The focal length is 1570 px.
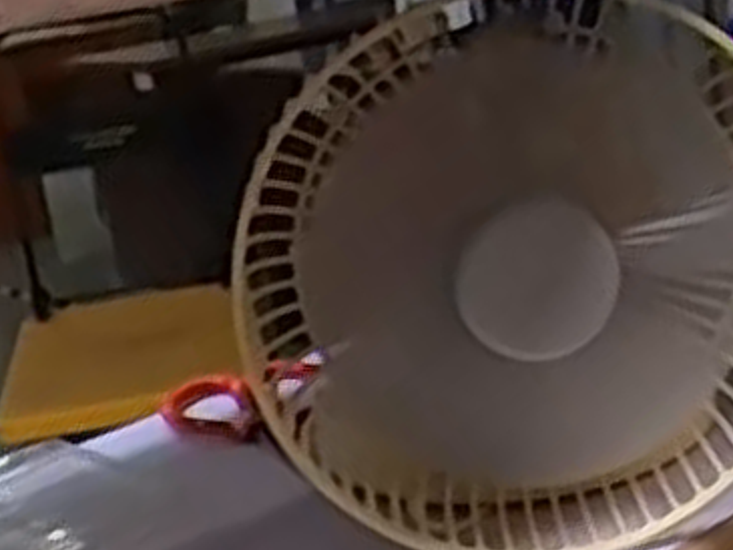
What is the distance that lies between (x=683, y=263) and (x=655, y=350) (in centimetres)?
4.1

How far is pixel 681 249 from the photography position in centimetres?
55.6

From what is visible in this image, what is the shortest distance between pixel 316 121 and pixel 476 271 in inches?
3.01

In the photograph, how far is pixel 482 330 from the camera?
52.0cm

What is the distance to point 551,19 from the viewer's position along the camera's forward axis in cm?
52.2

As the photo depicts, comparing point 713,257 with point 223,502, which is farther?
point 223,502

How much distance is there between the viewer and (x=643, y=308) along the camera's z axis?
57.7cm

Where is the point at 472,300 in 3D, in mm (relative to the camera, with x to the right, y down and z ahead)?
(35, 8, 516)

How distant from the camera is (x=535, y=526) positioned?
0.561 m

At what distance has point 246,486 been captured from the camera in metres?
0.674

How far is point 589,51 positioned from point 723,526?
174 millimetres

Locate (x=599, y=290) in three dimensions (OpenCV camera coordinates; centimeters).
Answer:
(7.7, 0.5, 51.3)

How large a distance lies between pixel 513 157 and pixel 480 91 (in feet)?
0.102

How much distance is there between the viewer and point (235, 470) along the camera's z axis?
0.679m

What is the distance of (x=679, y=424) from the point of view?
580mm

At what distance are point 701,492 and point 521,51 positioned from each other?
0.164 meters

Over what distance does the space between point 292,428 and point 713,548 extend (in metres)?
0.153

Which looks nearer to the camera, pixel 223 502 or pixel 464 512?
pixel 464 512

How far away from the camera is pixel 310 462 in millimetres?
524

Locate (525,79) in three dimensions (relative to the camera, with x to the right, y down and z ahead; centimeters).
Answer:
(5.5, -6.8, 53.9)
